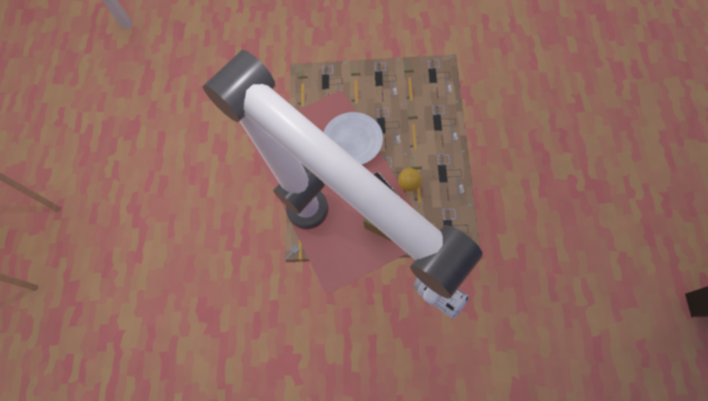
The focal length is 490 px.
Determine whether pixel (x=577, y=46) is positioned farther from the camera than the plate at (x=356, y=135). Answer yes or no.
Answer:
yes
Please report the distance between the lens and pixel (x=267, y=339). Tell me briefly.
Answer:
Its depth is about 2.08 m.
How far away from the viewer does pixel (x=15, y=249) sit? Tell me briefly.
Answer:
2.30 m, roughly.
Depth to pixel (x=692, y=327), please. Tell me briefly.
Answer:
It's roughly 2.00 m from the lens.
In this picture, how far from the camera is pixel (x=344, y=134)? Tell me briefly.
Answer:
1.63 m.
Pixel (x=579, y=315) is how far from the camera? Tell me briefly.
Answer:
I'd estimate 2.04 m.
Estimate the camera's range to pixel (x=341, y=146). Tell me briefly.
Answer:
Its depth is about 1.61 m.
